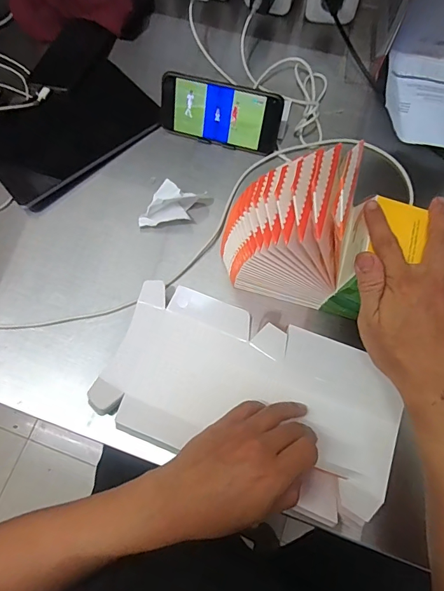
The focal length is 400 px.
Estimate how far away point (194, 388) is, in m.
0.438
